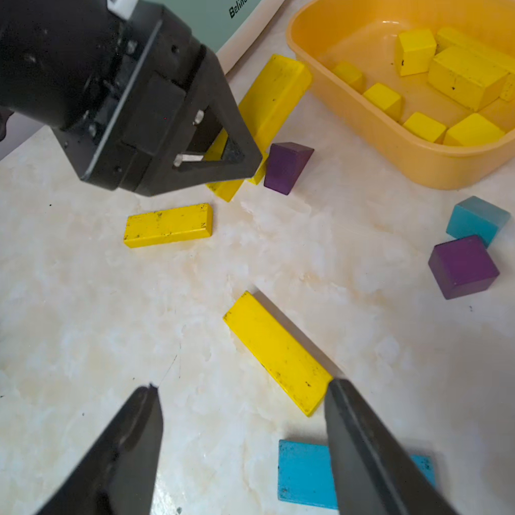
Aiming the end effector at the yellow bar at x=273, y=95 requires, in the camera image, a move up.
The yellow bar at x=273, y=95 lies ahead of the gripper tips, along the gripper axis, by 15.4 cm.
The forward offset of the yellow block at x=277, y=350 from the gripper's fingertips along the approach axis is 12.0 cm.
The lateral offset of the yellow block at x=277, y=350 from the gripper fingertips is 2.4 cm right.
